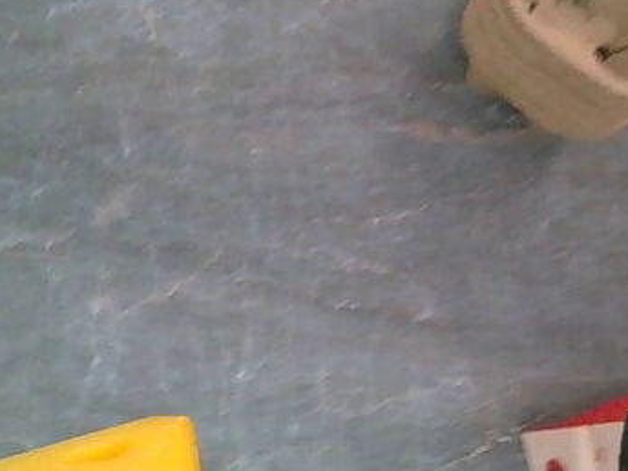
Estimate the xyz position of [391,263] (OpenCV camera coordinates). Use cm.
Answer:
(4.0, 1.4, 36.3)

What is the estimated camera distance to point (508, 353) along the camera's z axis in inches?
14.33

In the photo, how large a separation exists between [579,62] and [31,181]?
0.255 meters

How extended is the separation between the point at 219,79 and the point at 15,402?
0.573ft

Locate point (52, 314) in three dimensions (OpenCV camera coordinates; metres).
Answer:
(-0.110, 0.033, 0.322)

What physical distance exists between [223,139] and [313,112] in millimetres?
50

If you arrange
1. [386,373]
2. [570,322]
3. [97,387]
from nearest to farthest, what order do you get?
[97,387]
[386,373]
[570,322]

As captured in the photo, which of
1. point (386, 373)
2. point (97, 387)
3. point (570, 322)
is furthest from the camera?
point (570, 322)

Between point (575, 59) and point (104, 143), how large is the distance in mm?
224

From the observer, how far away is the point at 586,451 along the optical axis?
0.301 m

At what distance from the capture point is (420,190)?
14.93 inches

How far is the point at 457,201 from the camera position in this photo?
0.382 m

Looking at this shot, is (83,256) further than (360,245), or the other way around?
(360,245)

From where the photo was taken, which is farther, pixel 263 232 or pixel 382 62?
pixel 382 62

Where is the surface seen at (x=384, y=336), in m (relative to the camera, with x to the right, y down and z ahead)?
(0.035, 0.049, 0.352)

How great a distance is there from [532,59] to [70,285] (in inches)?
9.18

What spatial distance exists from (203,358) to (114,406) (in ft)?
0.134

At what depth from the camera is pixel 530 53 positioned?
12.85 inches

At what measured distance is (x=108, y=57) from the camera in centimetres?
36.0

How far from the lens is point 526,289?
37.6 centimetres

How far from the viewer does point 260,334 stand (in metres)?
0.339

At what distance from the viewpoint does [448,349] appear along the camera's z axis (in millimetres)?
357

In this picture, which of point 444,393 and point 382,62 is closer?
point 444,393
